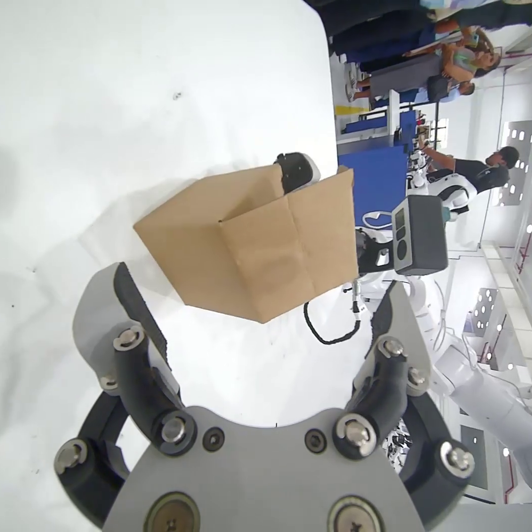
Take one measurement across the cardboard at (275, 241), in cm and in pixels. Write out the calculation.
Real size ≈ 14.5 cm
Edge pixels: (157, 263), (354, 228)
Size in the image = √((354 - 157)² + (263 - 228)²) = 200 px
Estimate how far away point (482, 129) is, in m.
4.841
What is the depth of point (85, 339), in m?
0.075
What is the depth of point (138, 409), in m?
0.060
